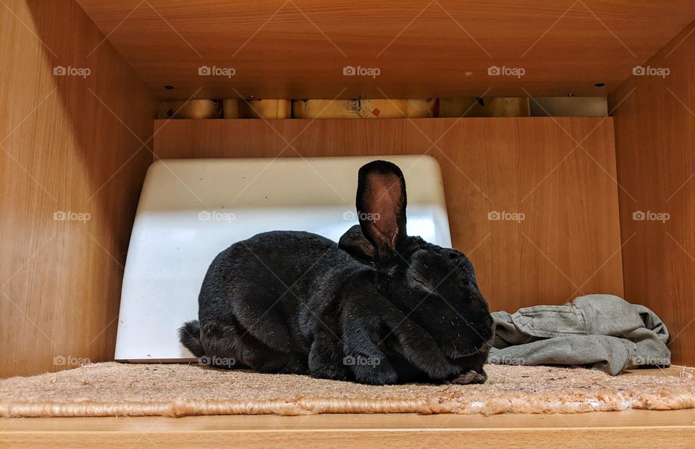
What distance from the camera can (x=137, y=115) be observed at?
1.13 m

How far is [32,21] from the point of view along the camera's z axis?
0.77 metres

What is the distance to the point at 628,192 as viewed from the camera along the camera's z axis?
1.14 meters

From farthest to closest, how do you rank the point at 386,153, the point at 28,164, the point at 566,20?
the point at 386,153
the point at 566,20
the point at 28,164

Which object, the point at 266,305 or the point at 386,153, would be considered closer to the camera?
the point at 266,305

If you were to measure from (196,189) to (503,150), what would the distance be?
0.61m

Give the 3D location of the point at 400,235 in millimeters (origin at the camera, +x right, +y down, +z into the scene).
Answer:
(68, 14, 742)

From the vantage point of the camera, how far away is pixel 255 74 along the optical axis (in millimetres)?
1092

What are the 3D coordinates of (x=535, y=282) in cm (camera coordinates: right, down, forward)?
(37, 12, 115)

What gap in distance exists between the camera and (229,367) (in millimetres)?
857

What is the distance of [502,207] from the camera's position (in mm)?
1172

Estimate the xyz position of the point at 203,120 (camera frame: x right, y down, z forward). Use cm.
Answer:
(-29, -21, 119)

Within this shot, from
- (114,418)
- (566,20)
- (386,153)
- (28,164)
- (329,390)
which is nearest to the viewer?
(114,418)

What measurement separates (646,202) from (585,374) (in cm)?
42

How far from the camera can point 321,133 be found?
1181 millimetres

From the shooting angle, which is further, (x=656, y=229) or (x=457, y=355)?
(x=656, y=229)

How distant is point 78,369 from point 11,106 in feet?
1.23

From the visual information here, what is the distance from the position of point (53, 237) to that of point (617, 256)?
1.02 m

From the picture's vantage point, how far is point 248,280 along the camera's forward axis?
0.85 meters

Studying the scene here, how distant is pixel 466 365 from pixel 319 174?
19.3 inches

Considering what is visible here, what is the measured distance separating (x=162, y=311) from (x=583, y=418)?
2.30 ft

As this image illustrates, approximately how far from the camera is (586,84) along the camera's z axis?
1.17 meters
